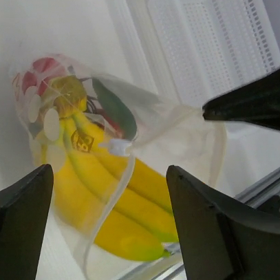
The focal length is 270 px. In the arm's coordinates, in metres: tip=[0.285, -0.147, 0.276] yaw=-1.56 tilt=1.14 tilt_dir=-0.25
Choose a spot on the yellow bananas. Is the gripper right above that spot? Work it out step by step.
Yellow bananas: at (114, 209)
Going straight down, the gripper lands at: (20, 182)
Gap right in the image ≈ 0.053 m
Gap up in the image ≈ -0.028 m
Image right, in the arm's axes = (cos(yaw), sin(yaw)) = (cos(-1.56), sin(-1.56)) = (0.011, -1.000)
Image up, in the arm's axes = (-sin(yaw), cos(yaw)) = (1.000, 0.011)
Move = gap right × image right + gap up × image up = 0.053 × (0.011, -1.000) + (-0.028) × (1.000, 0.011) = (-0.027, -0.053) m
New position = tip + move = (0.285, -0.147) + (-0.027, -0.053) = (0.258, -0.200) m
Distance to move = √((-0.027)² + (-0.053)²) = 0.059 m
Lined up (within 0.02 m)? 0.059 ≥ 0.02, so no
